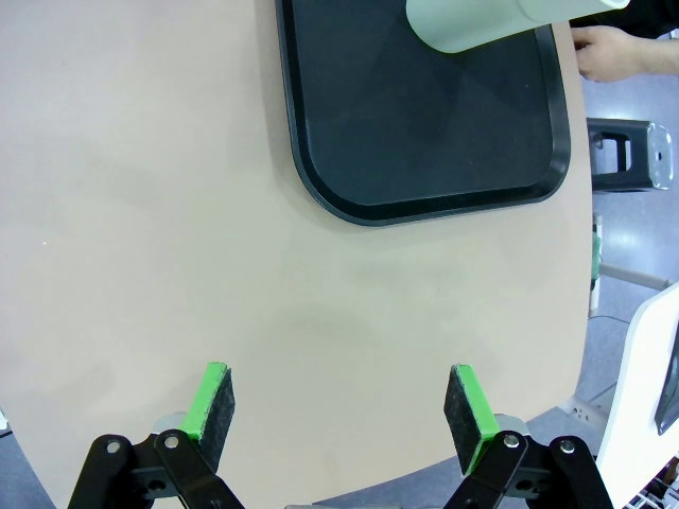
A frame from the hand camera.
camera-to-spot at (502, 124) distance	30.1 cm
the spot at (410, 396) depth	33.1 cm
the spot at (586, 352) camera depth	174.3 cm
foreground pick, the spot at (300, 125) vs the spot at (115, 466)	the spot at (115, 466)
more remote of the spot at (134, 476) and the spot at (537, 64)	the spot at (537, 64)
